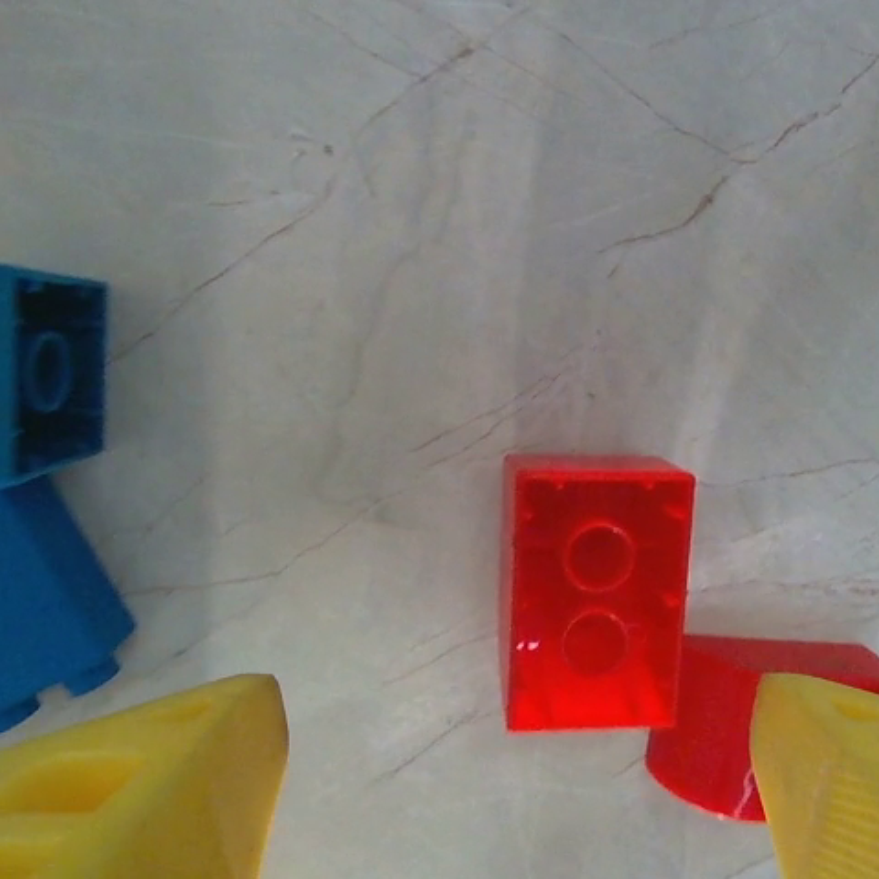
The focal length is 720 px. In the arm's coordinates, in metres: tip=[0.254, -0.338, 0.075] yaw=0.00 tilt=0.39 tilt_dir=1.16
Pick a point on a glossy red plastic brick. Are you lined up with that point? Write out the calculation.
Glossy red plastic brick: pixel (596, 590)
Where the gripper would land: (473, 587)
Offset right in the image ≈ 0.020 m
Offset up in the image ≈ 0.005 m
Image right, in the arm's axes = (cos(yaw), sin(yaw)) = (cos(0.00), sin(0.00)) = (1.000, 0.000)
Image up, in the arm's axes = (-sin(yaw), cos(yaw)) = (0.000, 1.000)
Move = offset right · image right + offset up · image up = 0.020 · (1.000, 0.000) + 0.005 · (0.000, 1.000) = (0.020, 0.005) m
New position = tip + move = (0.254, -0.338) + (0.020, 0.005) = (0.274, -0.333) m
Distance to move = √(0.020² + 0.005²) = 0.021 m
Lined up (within 0.02 m)? 0.021 ≥ 0.02, so no
